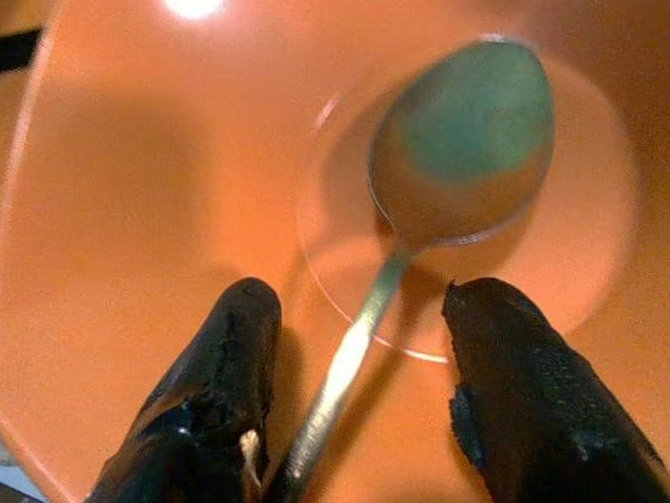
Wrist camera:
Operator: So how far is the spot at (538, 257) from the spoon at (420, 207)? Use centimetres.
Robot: 3.2 centimetres
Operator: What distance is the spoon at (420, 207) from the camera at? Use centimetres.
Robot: 11.9 centimetres
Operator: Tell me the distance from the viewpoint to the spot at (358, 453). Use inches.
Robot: 3.7 inches
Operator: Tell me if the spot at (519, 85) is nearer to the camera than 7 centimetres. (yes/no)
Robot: no
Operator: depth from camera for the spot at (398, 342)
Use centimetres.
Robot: 12.0 centimetres
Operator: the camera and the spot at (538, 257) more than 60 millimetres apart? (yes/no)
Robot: yes
